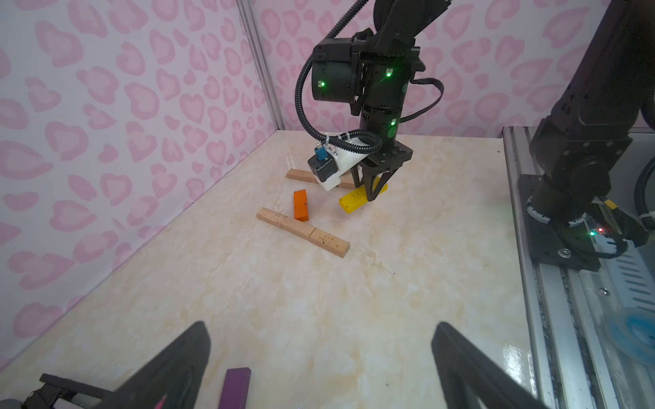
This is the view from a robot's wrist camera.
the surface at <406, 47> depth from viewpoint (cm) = 26.3
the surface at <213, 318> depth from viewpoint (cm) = 37.0
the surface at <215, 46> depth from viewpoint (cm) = 65.3
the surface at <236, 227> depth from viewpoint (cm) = 52.0
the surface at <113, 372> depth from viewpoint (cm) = 33.8
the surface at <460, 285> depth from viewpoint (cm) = 33.3
